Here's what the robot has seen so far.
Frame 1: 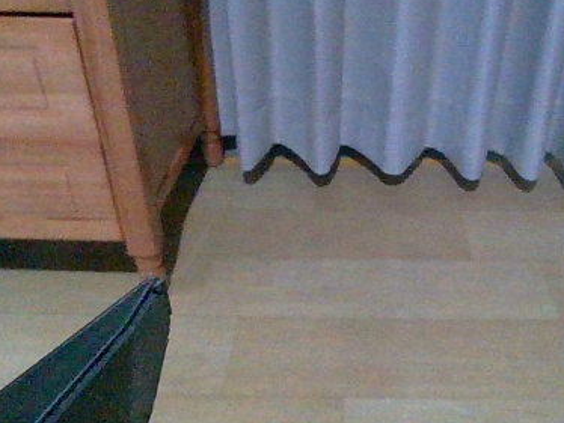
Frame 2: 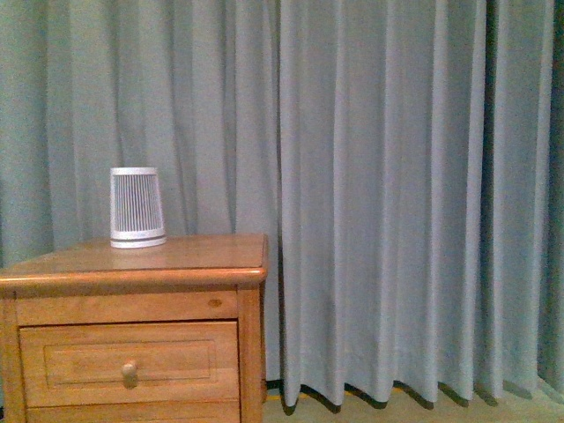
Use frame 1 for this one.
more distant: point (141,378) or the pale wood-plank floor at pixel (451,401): The pale wood-plank floor at pixel (451,401)
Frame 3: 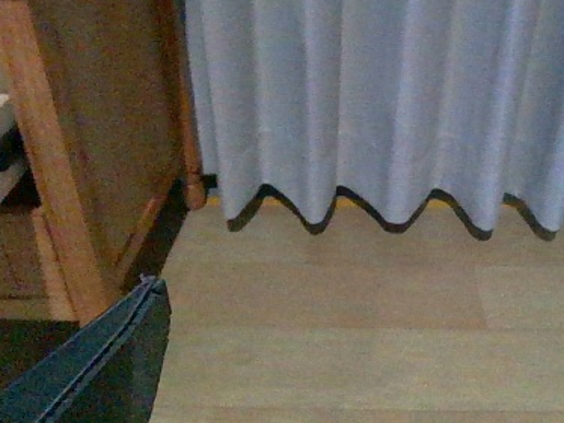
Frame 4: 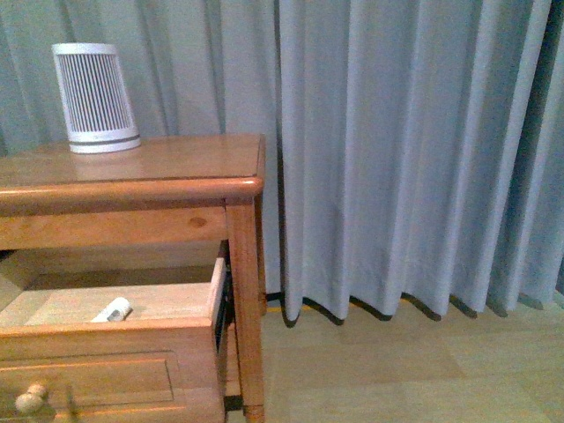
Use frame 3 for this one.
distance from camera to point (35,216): 60 cm
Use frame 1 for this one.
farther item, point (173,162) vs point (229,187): Point (229,187)
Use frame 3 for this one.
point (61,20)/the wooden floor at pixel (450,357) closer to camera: Point (61,20)
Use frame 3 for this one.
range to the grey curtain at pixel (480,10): 78 cm
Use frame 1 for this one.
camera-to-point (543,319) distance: 80 cm
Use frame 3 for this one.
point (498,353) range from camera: 76 cm
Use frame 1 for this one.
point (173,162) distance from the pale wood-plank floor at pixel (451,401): 48 cm
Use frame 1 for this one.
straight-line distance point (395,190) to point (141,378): 100 cm
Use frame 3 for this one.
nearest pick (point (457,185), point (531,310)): Point (531,310)
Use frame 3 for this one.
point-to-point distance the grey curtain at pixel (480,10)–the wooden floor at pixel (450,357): 47 cm
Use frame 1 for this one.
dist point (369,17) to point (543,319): 51 cm
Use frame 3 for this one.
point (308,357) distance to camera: 79 cm
